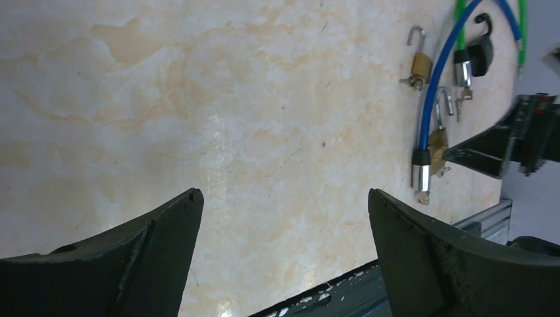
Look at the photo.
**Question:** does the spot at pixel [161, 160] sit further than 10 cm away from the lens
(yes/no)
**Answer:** Yes

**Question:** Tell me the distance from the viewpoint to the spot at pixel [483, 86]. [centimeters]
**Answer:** ~54.6 cm

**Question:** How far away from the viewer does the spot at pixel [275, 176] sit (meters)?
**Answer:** ~0.278 m

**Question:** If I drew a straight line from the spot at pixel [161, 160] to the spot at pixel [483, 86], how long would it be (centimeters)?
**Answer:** ~59.7 cm

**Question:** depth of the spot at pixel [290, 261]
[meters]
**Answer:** ~0.303 m

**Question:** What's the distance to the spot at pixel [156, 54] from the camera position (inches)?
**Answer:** ~8.0 in

